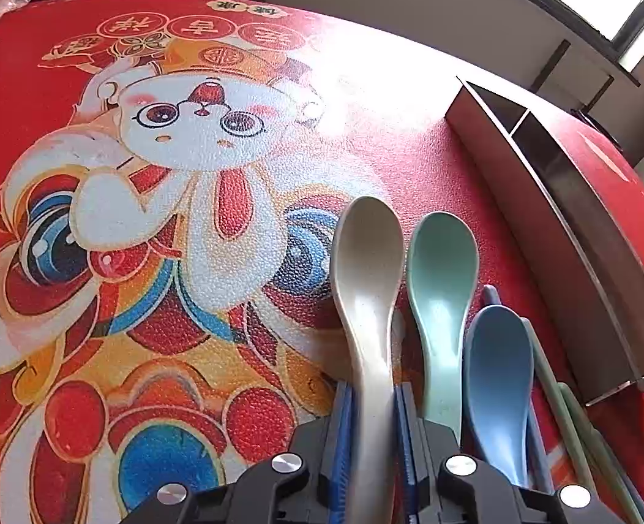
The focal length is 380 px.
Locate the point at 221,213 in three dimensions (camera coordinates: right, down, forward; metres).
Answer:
(-0.046, -0.022, 0.168)

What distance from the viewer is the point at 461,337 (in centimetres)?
14.1

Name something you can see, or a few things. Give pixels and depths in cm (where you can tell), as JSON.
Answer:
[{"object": "beige spoon", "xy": [366, 280], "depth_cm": 14.8}, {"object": "green spoon", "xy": [439, 280], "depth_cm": 16.2}, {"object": "blue spoon", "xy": [497, 378], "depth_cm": 13.6}, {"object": "steel utensil tray", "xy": [571, 231]}]

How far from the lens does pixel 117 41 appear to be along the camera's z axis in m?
0.256

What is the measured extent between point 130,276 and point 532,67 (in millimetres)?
1561

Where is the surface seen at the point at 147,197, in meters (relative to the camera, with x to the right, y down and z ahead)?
(-0.082, -0.031, 0.162)

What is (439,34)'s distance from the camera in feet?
3.544

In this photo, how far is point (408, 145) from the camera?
25.5 cm

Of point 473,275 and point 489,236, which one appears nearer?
point 473,275

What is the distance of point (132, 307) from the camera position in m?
0.128

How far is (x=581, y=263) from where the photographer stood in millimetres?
167

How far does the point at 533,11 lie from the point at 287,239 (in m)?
1.424

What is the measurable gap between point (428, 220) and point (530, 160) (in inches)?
8.34

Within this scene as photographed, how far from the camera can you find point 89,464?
9.0 cm

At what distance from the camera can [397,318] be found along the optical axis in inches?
6.21

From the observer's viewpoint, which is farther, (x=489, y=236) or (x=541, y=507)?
(x=489, y=236)

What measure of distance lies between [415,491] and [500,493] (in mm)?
19

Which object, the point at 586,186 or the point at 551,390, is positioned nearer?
the point at 551,390
